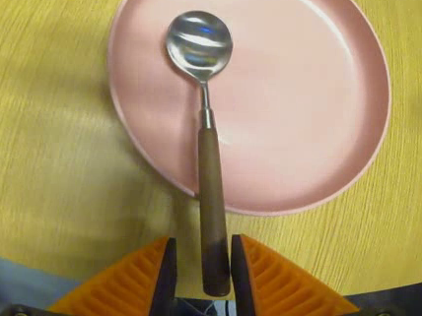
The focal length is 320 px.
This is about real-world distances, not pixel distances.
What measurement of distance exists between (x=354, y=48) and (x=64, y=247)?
256 mm

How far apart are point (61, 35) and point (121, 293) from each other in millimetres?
173

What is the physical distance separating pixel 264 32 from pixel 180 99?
0.280 feet

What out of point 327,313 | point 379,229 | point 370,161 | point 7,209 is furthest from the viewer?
point 379,229

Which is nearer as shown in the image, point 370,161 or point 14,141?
point 14,141

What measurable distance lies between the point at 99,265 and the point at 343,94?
21.0 centimetres

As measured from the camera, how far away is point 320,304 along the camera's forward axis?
9.2 cm

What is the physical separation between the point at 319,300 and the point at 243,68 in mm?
164

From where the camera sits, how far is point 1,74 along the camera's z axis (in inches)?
6.49

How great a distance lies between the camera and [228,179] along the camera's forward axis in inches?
7.49

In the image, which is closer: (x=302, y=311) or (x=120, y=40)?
(x=302, y=311)

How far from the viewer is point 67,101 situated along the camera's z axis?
0.577ft

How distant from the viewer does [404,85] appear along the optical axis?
0.257 meters

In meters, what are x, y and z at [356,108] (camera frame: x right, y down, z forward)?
(0.108, -0.039, 0.219)

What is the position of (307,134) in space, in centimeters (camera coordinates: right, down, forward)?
(6.4, -1.7, 21.0)

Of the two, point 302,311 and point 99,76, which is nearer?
point 302,311

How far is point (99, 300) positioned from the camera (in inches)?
3.74

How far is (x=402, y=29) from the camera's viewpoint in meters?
0.265

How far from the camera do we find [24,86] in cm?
16.9

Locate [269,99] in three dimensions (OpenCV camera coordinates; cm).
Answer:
(3.9, -4.3, 20.6)

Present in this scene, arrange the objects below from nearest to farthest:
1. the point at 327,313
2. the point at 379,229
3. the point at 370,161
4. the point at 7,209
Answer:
the point at 327,313 → the point at 7,209 → the point at 370,161 → the point at 379,229

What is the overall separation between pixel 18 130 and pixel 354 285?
10.62 inches

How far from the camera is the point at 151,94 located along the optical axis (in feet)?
0.597
